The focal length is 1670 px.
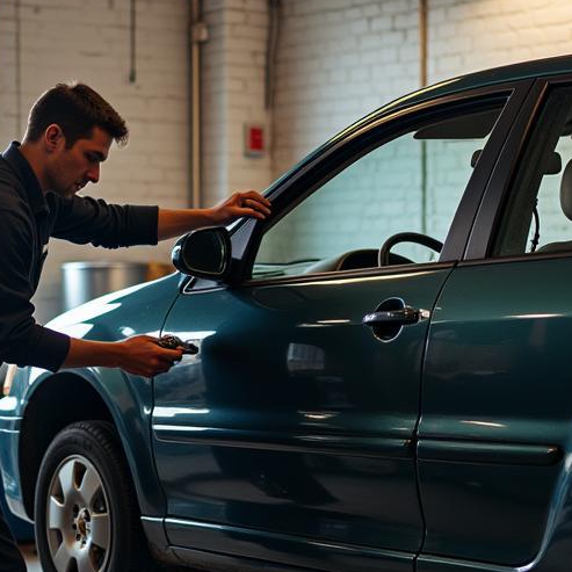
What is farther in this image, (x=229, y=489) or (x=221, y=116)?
(x=221, y=116)

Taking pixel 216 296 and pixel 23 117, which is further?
pixel 23 117

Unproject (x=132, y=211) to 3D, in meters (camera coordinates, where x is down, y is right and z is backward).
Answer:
(-0.23, -0.47, -5.09)

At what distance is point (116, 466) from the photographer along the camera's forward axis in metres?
5.07

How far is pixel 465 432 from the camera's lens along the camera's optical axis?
384 centimetres

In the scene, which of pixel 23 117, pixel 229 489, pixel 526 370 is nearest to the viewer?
pixel 526 370

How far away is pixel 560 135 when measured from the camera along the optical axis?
4.06 metres

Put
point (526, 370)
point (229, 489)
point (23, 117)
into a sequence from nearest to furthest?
point (526, 370) → point (229, 489) → point (23, 117)

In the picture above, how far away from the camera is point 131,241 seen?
503 centimetres

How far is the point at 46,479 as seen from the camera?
5.39 meters

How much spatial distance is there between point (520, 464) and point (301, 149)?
696 centimetres

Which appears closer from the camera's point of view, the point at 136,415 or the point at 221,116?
the point at 136,415

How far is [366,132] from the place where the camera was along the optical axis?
445cm

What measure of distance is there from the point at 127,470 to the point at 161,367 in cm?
73

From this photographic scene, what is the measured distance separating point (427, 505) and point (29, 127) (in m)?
1.53

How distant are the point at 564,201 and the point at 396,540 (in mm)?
911

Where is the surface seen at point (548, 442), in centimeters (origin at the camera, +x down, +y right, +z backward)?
(34, 57, -366)

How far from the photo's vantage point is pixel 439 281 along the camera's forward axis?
13.1 ft

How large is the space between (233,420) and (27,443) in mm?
1262

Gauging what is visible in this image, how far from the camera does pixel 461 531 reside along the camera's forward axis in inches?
153

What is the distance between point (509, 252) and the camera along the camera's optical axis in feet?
12.9

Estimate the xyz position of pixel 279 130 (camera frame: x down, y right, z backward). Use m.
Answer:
(-0.99, -0.05, -10.74)

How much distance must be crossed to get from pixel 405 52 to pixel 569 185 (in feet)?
19.3
